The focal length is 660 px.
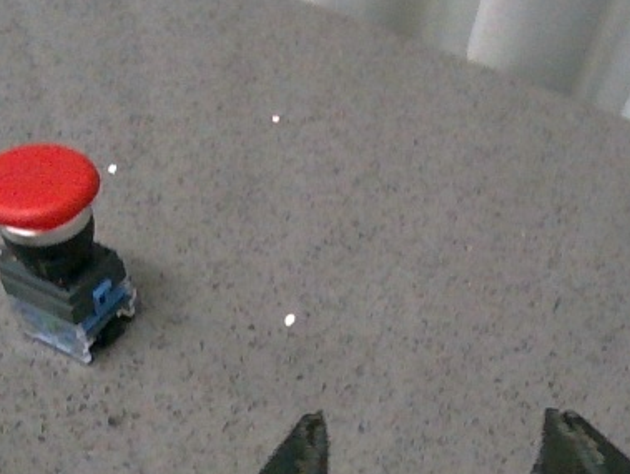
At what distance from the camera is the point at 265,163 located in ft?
1.202

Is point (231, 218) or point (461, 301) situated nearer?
point (461, 301)

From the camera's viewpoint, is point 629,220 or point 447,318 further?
point 629,220

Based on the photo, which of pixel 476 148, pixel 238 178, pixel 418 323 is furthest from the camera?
pixel 476 148

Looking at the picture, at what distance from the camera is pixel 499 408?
263 mm

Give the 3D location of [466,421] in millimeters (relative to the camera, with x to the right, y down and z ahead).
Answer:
(61, 74, 258)

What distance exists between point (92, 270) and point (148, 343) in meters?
0.046

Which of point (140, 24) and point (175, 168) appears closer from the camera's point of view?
point (175, 168)

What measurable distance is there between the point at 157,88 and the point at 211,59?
47 millimetres

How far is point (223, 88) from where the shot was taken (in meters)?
0.415

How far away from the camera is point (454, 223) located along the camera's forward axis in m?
0.343

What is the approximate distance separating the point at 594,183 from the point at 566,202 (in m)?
0.029

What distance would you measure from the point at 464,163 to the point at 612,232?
90 millimetres

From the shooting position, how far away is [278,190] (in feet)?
1.152

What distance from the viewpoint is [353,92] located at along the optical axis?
0.423 m

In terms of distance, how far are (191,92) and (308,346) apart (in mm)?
200

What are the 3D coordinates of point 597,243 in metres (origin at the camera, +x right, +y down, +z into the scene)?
(0.149, 0.003, 0.341)

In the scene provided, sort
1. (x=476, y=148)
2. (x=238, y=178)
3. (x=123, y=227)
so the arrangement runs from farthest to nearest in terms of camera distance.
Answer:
(x=476, y=148), (x=238, y=178), (x=123, y=227)

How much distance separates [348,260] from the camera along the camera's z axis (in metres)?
0.318

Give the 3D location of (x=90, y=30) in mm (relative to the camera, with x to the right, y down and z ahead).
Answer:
(-145, -133, 449)

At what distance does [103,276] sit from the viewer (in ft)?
0.813

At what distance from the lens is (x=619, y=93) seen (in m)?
0.462

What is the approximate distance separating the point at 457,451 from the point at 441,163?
0.182m
